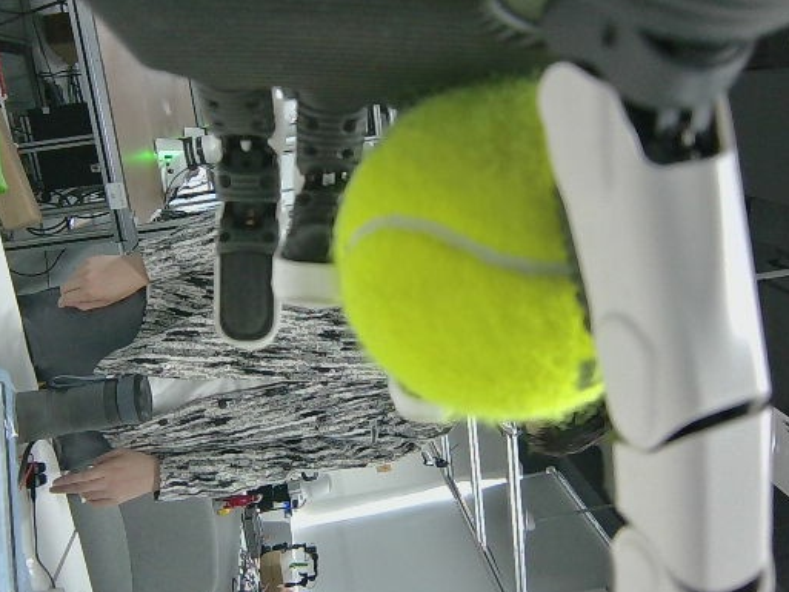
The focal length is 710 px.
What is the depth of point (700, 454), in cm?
7.5
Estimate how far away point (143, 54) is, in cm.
9.6
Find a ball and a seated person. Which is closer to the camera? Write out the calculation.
Ball: at (469, 254), depth ~ 9.8 cm
Seated person: at (156, 377), depth ~ 103.5 cm
Depths: 9.8 < 103.5
Closer to the camera: ball
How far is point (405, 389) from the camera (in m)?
0.12
